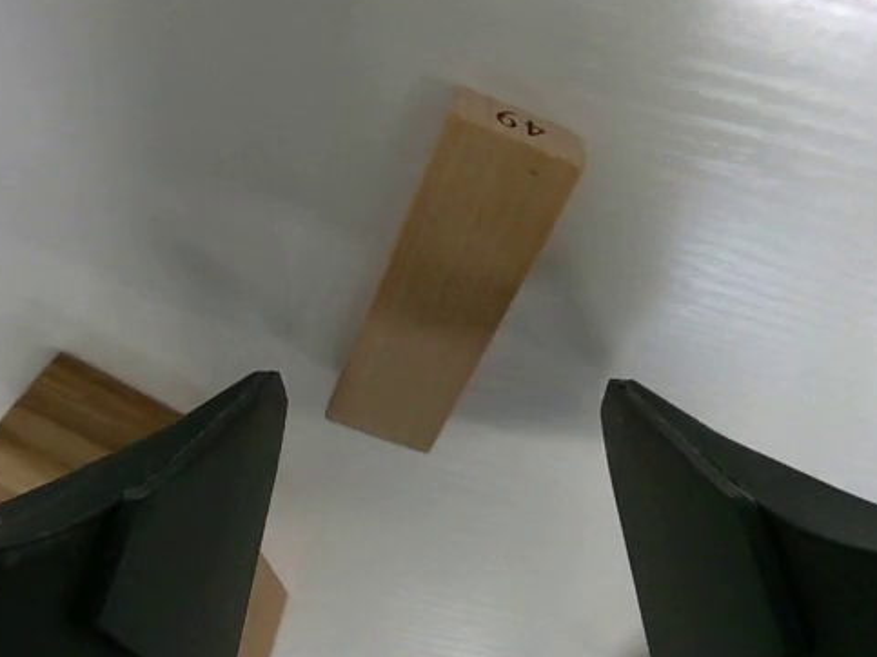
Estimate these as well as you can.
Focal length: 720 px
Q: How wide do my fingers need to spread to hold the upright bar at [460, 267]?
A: 25mm
